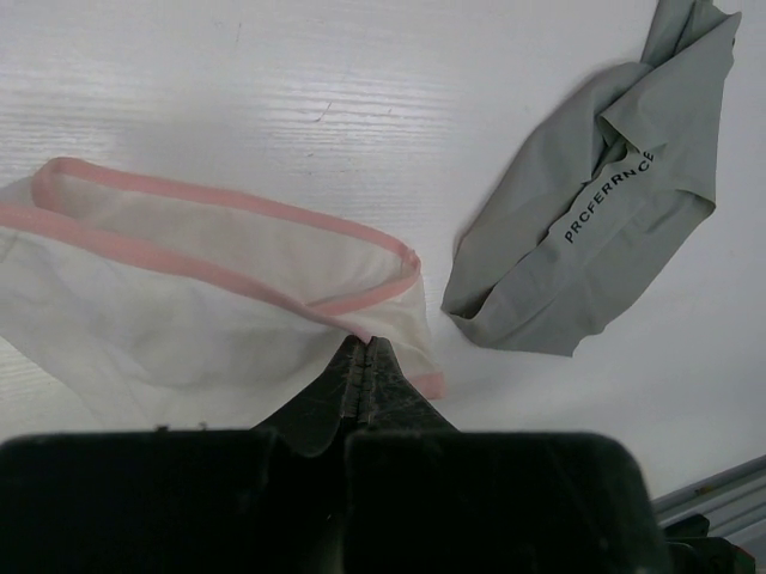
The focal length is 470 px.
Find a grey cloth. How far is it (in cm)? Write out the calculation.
Location: (607, 188)
Endpoints: (476, 343), (733, 43)
Size in pixels = sqrt((733 - 476)^2 + (343 - 43)^2) = 395 px
Real size ≈ 25.1 cm
Depth = focal length * real size / size in pixels = 470 * 25.1 / 395 = 29.9 cm
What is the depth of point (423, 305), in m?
0.280
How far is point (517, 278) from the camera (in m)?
0.301
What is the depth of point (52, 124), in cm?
18.6
